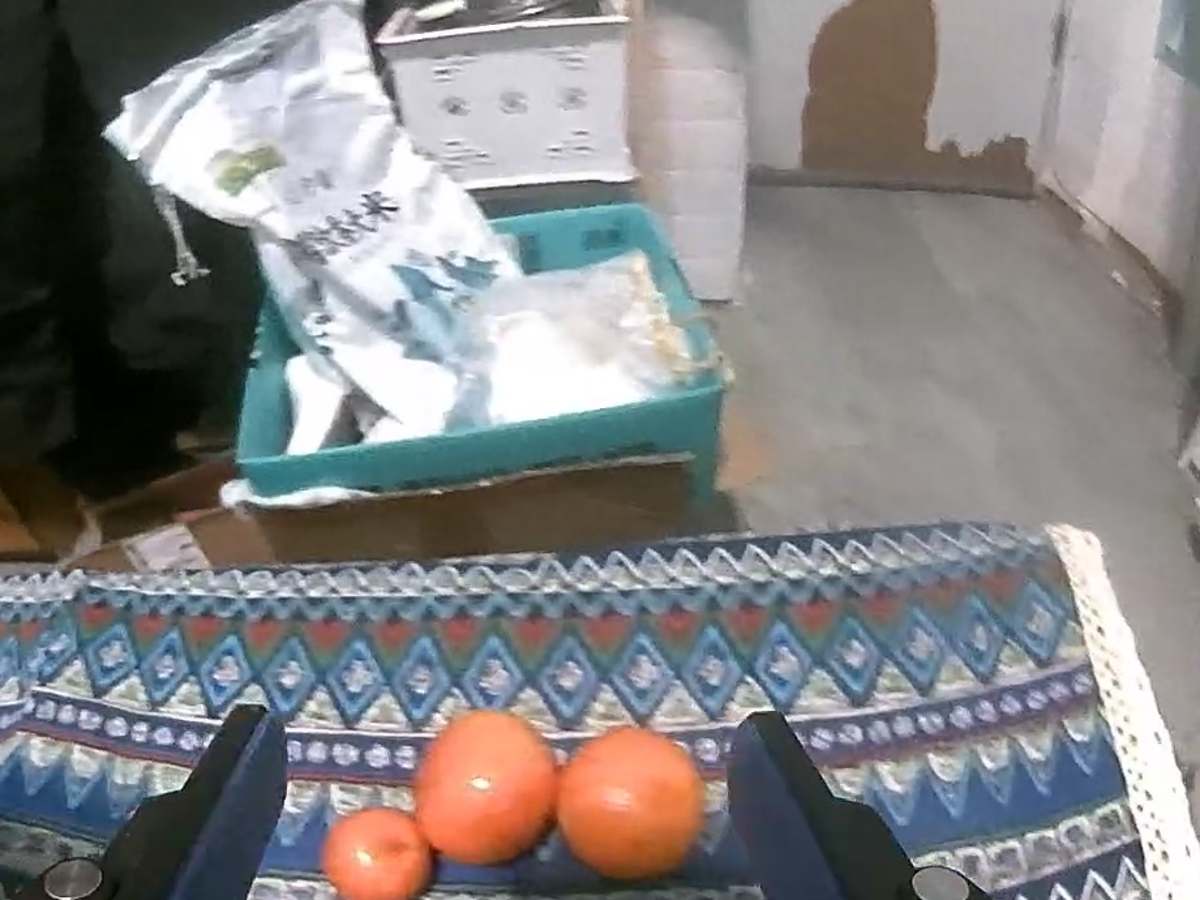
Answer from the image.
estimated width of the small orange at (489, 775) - 5.9 centimetres.
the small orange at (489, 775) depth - 31.2 centimetres.
